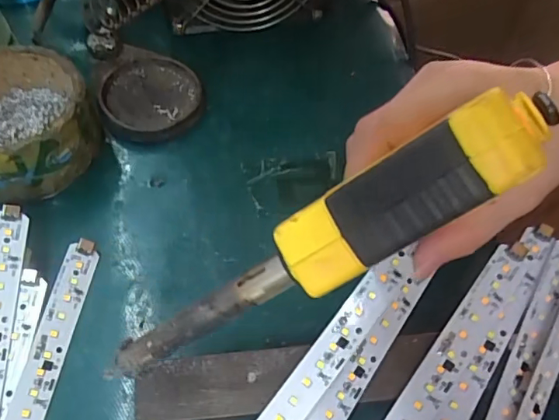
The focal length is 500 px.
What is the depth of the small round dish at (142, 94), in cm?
33.3
